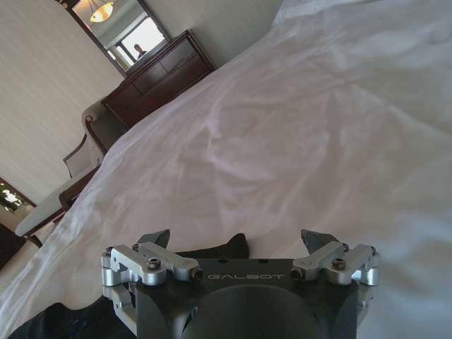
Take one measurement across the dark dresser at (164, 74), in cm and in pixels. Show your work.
Real size ≈ 112.5 cm
Edge pixels: (113, 112), (200, 49)
Size in the image = sqrt((200 - 113)^2 + (112 - 49)^2) = 107 px
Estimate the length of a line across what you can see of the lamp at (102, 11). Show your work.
Real size ≈ 20.3 cm
Edge pixels: (92, 11), (111, 11)
Size in the image = 111 - 92 = 19 px
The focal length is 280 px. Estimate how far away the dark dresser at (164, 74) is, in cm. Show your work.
Distance from the camera = focal length * real size / size in the image = 280 * 112.5 / 107 = 294.4 cm
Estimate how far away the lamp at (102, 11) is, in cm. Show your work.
Distance from the camera = focal length * real size / size in the image = 280 * 20.3 / 19 = 299.2 cm
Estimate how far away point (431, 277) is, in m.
0.15
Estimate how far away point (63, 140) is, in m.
3.56
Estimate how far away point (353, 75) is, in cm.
42.0
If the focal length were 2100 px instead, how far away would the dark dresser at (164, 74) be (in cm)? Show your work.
Distance from the camera = focal length * real size / size in the image = 2100 * 112.5 / 107 = 2207.9 cm
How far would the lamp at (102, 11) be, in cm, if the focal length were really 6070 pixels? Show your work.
Distance from the camera = focal length * real size / size in the image = 6070 * 20.3 / 19 = 6485.3 cm
